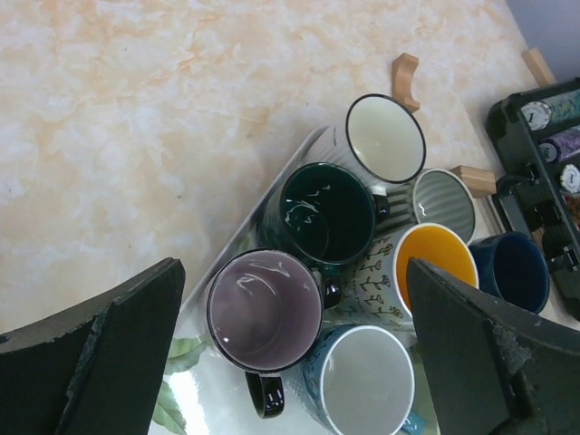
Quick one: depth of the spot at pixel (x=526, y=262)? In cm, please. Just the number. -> 42.7
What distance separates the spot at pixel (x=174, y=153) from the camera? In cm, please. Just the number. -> 38.1
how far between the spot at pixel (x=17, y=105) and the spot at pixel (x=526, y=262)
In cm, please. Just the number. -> 52.5
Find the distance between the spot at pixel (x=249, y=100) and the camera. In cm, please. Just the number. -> 42.6
